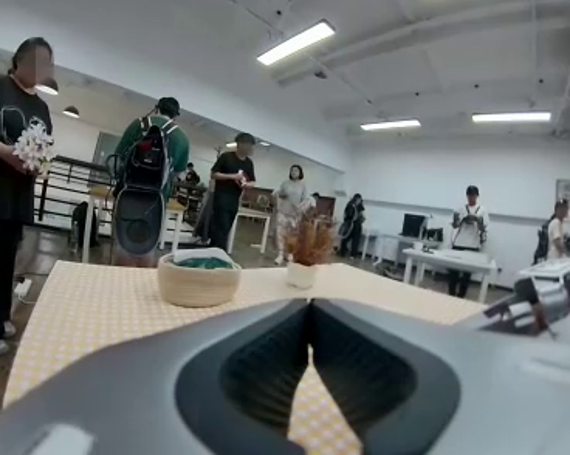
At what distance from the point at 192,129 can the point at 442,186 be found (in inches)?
213.68

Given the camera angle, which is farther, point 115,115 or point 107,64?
point 115,115

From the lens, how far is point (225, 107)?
11.430 ft

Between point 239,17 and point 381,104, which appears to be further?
point 381,104

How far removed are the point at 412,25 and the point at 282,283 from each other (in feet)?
10.25

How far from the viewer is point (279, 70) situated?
141.31 inches

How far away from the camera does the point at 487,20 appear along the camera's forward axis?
1422 millimetres

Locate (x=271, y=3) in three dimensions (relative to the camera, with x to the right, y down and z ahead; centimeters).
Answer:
(-22.7, -290.6, 221.8)

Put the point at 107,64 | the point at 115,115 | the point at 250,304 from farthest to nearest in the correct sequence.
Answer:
the point at 115,115 → the point at 107,64 → the point at 250,304

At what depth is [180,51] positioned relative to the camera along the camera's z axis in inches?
107.58

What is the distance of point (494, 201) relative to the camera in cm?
352.6

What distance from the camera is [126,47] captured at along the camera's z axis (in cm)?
228.9

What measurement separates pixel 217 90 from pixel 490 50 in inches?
163.26

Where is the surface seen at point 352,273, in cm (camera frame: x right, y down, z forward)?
(31.5, 22.2, 109.2)

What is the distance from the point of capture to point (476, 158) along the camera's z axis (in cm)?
373.3

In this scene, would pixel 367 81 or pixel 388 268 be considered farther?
pixel 388 268

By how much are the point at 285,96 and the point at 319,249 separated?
13.948ft

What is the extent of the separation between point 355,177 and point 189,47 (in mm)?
4549

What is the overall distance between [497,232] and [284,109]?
191.15 inches

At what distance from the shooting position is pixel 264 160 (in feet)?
18.07

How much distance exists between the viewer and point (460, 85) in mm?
2745

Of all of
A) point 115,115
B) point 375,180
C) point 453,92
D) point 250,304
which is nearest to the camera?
point 250,304

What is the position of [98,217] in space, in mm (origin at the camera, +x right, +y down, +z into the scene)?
(-2373, -41, 2589)
